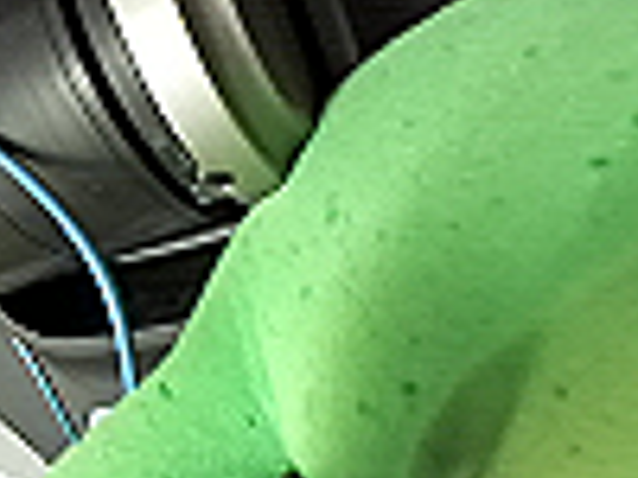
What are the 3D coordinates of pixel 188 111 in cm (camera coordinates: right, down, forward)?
(-3.2, -3.1, 13.4)

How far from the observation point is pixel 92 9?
0.417ft

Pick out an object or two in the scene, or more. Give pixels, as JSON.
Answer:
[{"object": "blue cable", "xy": [79, 245]}, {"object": "bright green sponge", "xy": [545, 264]}]

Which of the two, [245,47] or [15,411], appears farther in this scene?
[15,411]

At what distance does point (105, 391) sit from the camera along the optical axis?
0.29 metres

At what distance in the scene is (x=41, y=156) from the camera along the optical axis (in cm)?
14.4

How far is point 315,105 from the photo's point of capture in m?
0.17

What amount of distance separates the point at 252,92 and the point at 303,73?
3.5cm

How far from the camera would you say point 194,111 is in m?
0.13

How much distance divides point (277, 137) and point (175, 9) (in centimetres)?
4.1

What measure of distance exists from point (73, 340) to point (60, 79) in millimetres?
157

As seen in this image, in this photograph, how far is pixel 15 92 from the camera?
137mm

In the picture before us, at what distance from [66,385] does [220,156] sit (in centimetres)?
22.4

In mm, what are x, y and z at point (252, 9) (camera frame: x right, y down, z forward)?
(-17, -59, 143)

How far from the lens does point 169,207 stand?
0.16 m

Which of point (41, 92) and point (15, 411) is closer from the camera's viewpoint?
point (41, 92)

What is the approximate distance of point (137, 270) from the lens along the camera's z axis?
0.29 metres
